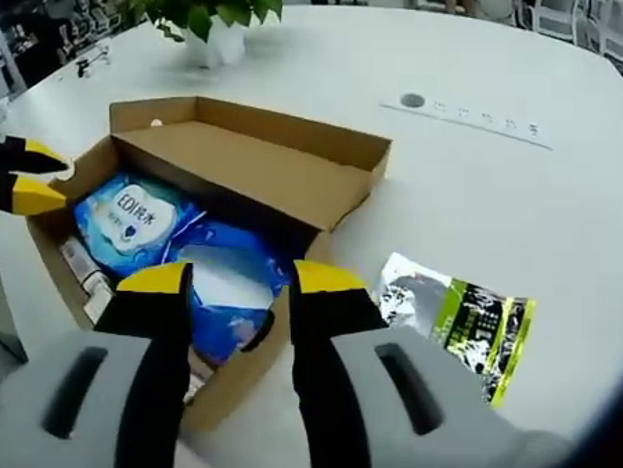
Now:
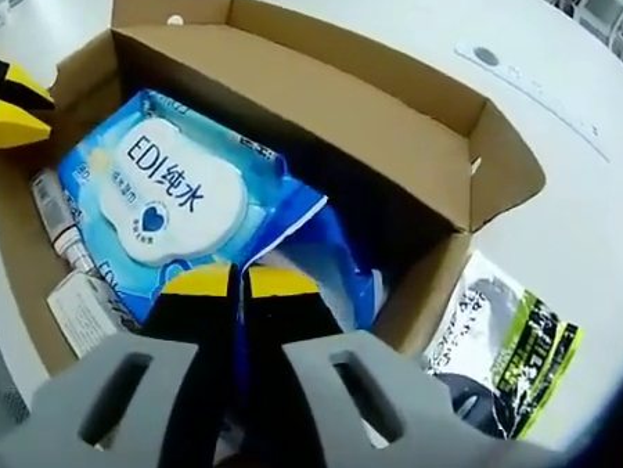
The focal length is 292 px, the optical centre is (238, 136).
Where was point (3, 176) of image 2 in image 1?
[42, 239]
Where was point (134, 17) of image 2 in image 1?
[126, 124]
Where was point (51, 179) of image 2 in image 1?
[74, 240]
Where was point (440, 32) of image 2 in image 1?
[371, 91]
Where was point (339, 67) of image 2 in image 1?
[278, 142]
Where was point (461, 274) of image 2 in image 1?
[382, 274]
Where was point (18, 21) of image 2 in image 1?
[18, 116]
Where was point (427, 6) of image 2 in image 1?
[362, 69]
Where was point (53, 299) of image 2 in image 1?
[87, 307]
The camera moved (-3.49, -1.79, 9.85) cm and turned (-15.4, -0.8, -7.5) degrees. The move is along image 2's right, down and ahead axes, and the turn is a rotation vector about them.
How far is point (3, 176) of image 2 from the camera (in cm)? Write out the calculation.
In image 1: (42, 239)
Lens distortion: too large to triangulate
Estimated depth ≈ 16.9 cm
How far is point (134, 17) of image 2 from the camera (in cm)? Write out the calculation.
In image 1: (126, 124)
Lens distortion: too large to triangulate
Estimated depth ≈ 25.1 cm
